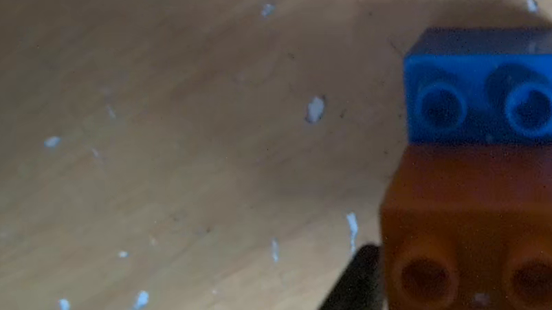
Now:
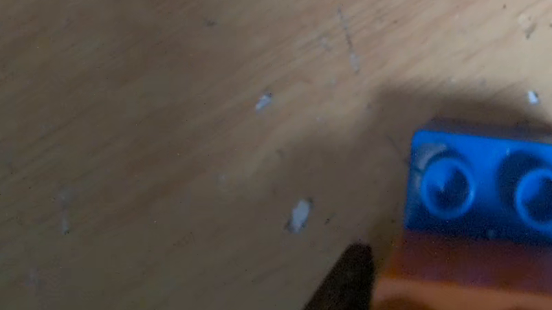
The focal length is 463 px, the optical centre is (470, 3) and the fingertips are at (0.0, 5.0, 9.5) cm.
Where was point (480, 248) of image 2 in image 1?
[477, 156]
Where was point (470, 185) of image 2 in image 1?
[462, 105]
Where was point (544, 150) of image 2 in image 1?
[536, 62]
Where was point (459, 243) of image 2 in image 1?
[458, 151]
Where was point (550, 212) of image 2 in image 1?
[540, 119]
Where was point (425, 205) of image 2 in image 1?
[423, 124]
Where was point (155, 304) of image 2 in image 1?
[203, 177]
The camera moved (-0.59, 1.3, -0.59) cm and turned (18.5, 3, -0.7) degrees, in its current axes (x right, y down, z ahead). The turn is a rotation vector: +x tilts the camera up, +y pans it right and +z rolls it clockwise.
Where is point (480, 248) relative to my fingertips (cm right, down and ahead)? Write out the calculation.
Match in image 1: (477, 156)
Lens distortion: small
Without the rotation = (477, 156) rotated by (-18.5, -3, 0.7) degrees = (448, 349)
Disparity in y = 349 − 248 = 101 px
Pixels from centre = 349 − 3 = 346 px
Depth = (focal length × move down − pixels from centre × move ahead) ÷ disparity = (463 × 1.3 − 346 × (-0.59)) ÷ 101 = (601.9 − (-204.14)) ÷ 101 = 806.04 ÷ 101 = 8.0 cm
Right of the camera ≈ 0.2 cm
Down from the camera ≈ 4.0 cm
From the fingertips = (right, down, depth) − fingertips = (0.2, 4.0, 8.0) − (0.0, 5.0, 9.5) = (0.2, -1.0, -1.5) cm
Between the fingers? maybe
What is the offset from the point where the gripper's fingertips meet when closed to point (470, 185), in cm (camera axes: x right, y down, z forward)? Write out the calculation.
Match in image 1: (462, 105)
Lens distortion: small
Without the rotation = (462, 105) rotated by (-18.5, -3, 0.7) degrees = (432, 281)
Disparity in y = 281 − 185 = 96 px
Pixels from centre = 281 − 3 = 278 px
Depth = (focal length × move down − pixels from centre × move ahead) ÷ disparity = (463 × 1.3 − 278 × (-0.59)) ÷ 96 = (601.9 − (-164.02)) ÷ 96 = 765.92 ÷ 96 = 8.0 cm
Right of the camera ≈ 0.0 cm
Down from the camera ≈ 2.9 cm
From the fingertips = (right, down, depth) − fingertips = (0.0, 2.9, 8.0) − (0.0, 5.0, 9.5) = (0.0, -2.1, -1.5) cm
Between the fingers? no
